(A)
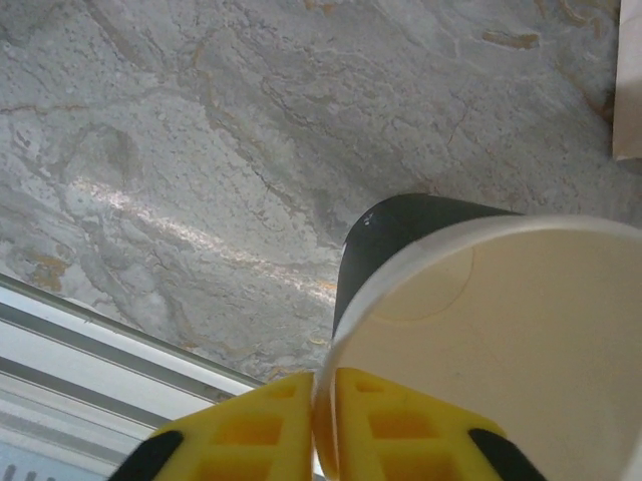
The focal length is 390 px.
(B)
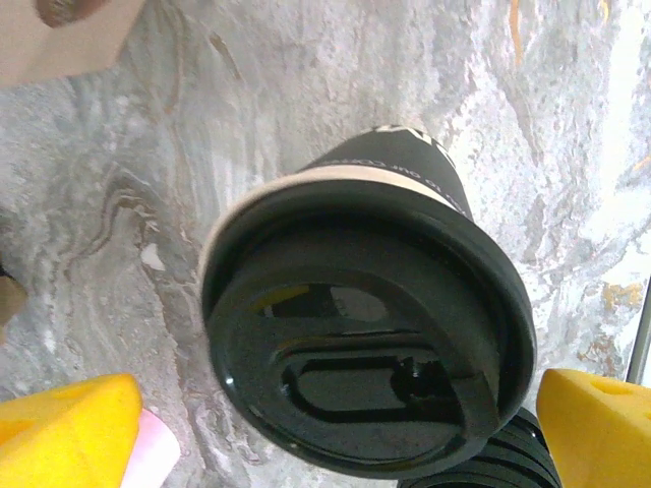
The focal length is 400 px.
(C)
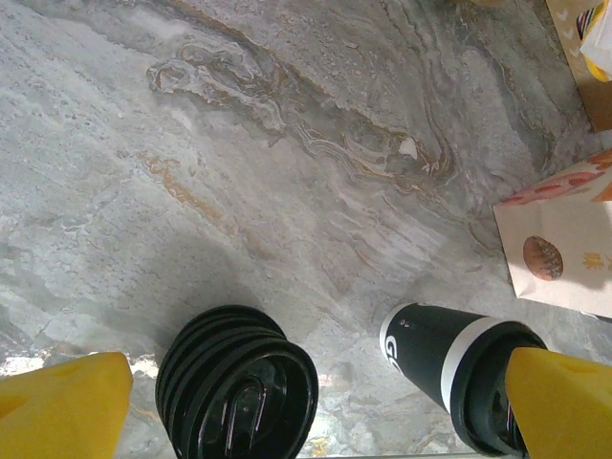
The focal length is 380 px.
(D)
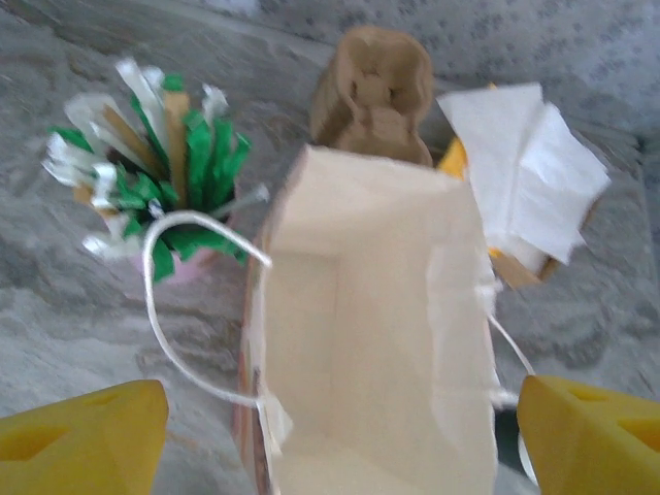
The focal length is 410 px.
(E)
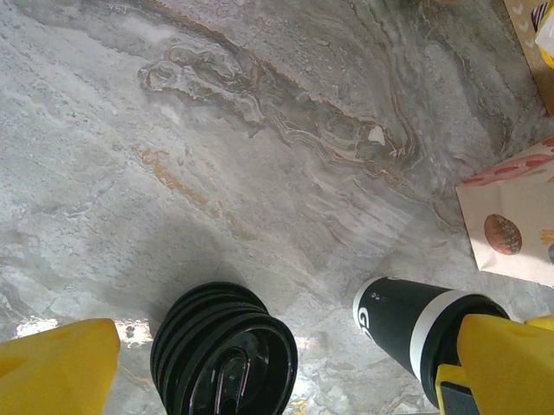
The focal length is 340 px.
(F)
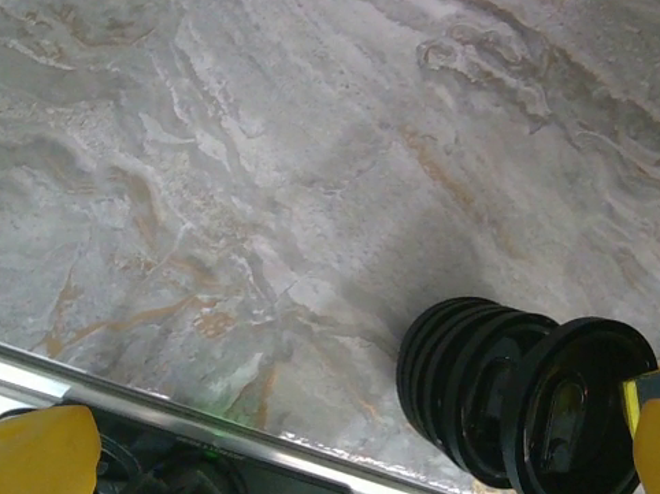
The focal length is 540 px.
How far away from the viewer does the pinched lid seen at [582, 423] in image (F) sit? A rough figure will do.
246 mm.

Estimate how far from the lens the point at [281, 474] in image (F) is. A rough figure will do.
344 mm.

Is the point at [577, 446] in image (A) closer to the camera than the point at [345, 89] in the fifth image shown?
Yes.

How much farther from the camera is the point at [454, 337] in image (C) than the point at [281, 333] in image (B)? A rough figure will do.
175 mm.

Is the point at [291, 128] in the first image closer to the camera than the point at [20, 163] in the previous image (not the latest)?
Yes.

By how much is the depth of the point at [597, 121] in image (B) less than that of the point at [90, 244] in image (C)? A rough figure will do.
84 mm.

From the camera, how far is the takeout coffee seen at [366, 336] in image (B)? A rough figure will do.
86 mm.

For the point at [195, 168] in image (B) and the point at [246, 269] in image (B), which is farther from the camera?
The point at [195, 168] in image (B).

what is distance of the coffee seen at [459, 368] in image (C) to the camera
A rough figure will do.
245 mm.

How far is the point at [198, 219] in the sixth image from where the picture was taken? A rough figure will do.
346 mm.

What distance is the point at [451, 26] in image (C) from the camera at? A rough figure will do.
362 mm.

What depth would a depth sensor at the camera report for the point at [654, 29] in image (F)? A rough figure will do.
383 mm.

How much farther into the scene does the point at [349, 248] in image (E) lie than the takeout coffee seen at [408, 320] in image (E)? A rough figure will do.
74 mm.

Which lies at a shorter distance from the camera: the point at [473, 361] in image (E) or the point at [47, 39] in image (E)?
The point at [473, 361] in image (E).

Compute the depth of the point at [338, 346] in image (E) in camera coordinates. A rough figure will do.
342 mm.

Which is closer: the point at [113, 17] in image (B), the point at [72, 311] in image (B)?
The point at [113, 17] in image (B).

